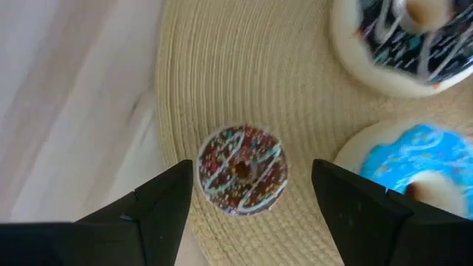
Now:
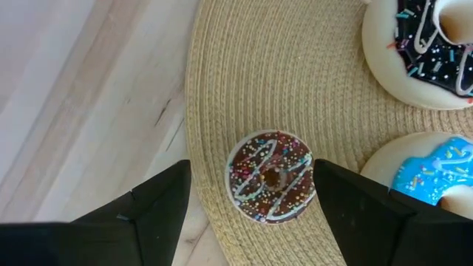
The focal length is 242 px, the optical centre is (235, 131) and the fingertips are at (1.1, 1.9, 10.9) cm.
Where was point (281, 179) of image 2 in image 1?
[252, 171]
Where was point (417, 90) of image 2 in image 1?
[385, 79]
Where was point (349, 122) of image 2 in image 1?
[321, 112]
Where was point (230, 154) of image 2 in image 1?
[201, 148]
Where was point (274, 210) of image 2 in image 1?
[244, 202]
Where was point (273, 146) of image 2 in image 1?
[240, 139]
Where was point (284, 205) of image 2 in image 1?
[254, 196]
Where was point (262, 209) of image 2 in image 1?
[232, 201]
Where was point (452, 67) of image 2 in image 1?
[415, 54]
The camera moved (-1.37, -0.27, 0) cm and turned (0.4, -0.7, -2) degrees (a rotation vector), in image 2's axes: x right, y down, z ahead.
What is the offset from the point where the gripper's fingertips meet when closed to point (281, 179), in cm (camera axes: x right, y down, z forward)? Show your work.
In image 1: (252, 171)
Lens distortion: small
Without the rotation = (252, 171) rotated by (-0.4, 0.7, 2) degrees = (254, 173)
Shift in x = 254 - 281 = -27 px
Pixels from centre = 254 - 235 = 19 px
Depth = (focal length * move right - pixels from centre * move ahead) / shift = (242 * (-1.37) - 19 * 0) / (-27) = (-331.54 - 0) / (-27) = -331.54 / (-27) = 12.3 cm
Right of the camera = (x - centre x) * depth / focal length = (281 - 235) * 12.3 / 242 = 2.3 cm
Down from the camera = (y - centre y) * depth / focal length = (179 - 131) * 12.3 / 242 = 2.4 cm
Offset = (right, down, depth) - fingertips = (2.3, 2.4, 12.3) - (1.1, 1.9, 10.9) = (1.2, 0.5, 1.4) cm
Between the fingers? maybe
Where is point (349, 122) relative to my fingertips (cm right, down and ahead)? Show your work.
In image 1: (321, 112)
Lens distortion: small
Without the rotation = (321, 112) rotated by (-0.4, 0.7, 2) degrees = (325, 117)
Shift in x = 325 - 349 = -24 px
Pixels from centre = 325 - 235 = 90 px
Depth = (focal length * move right - pixels from centre * move ahead) / shift = (242 * (-1.37) - 90 * 0) / (-24) = (-331.54 - 0) / (-24) = -331.54 / (-24) = 13.8 cm
Right of the camera = (x - centre x) * depth / focal length = (349 - 235) * 13.8 / 242 = 6.5 cm
Down from the camera = (y - centre y) * depth / focal length = (122 - 131) * 13.8 / 242 = -0.5 cm
Offset = (right, down, depth) - fingertips = (6.5, -0.5, 13.8) - (1.1, 1.9, 10.9) = (5.4, -2.4, 2.9) cm
Between the fingers? no
